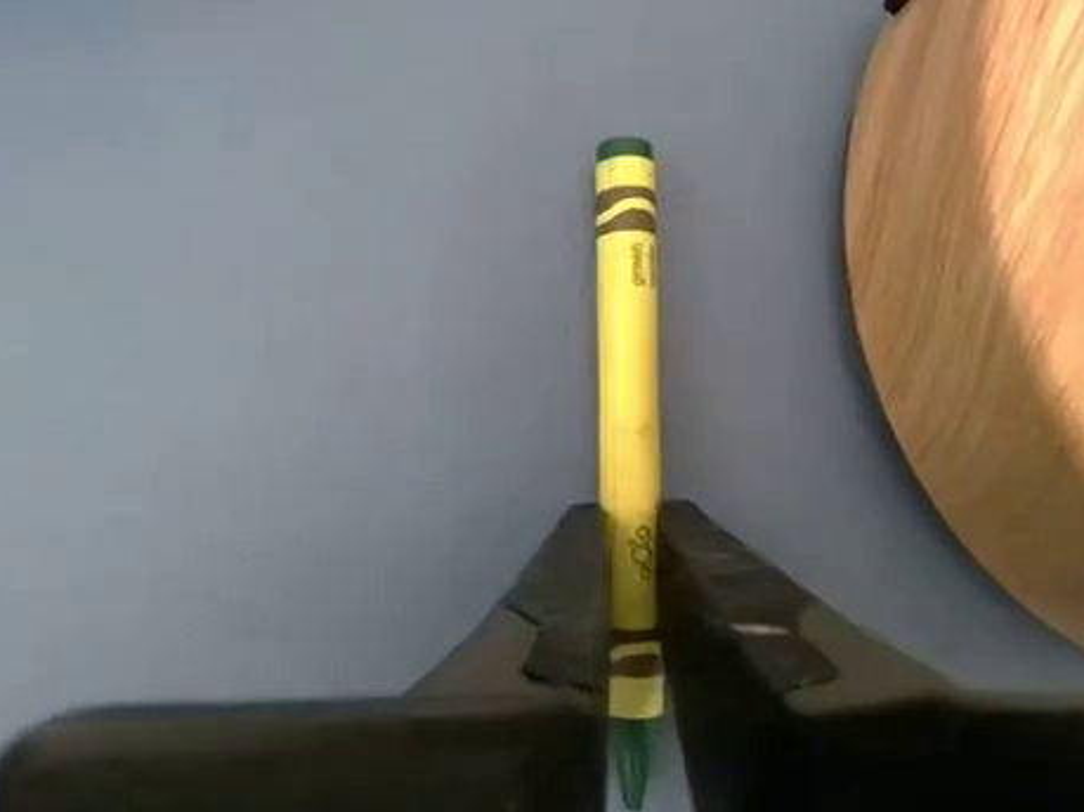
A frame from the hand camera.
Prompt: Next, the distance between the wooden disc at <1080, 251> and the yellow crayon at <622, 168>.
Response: 4.9 cm

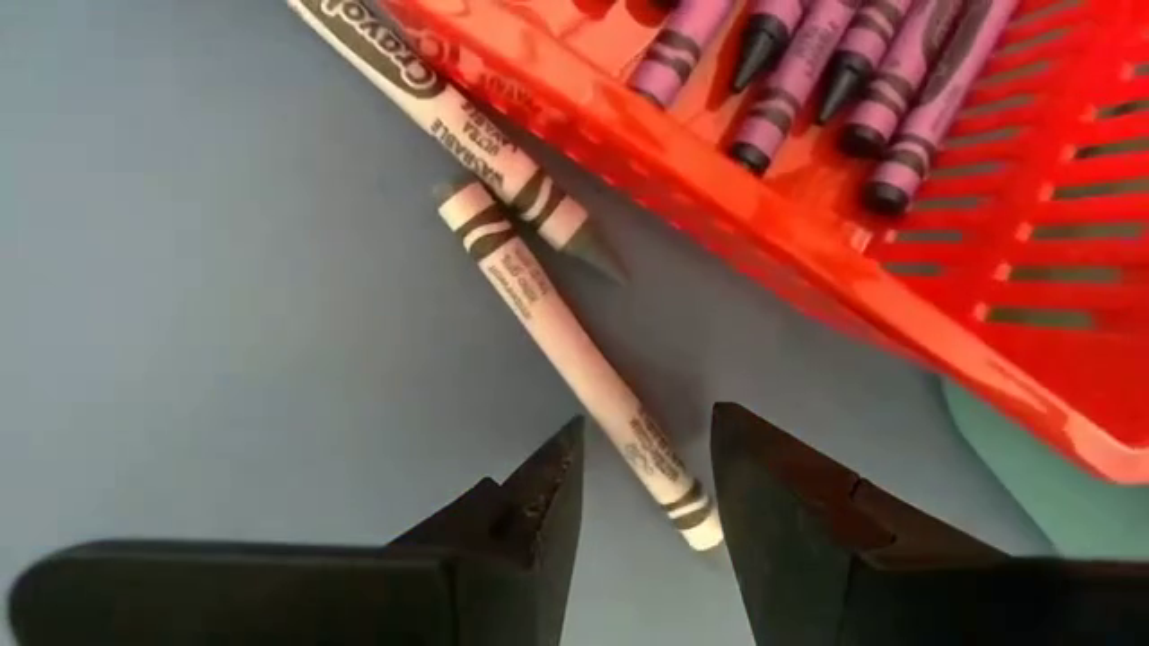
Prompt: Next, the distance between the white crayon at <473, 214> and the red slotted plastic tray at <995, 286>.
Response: 8.3 cm

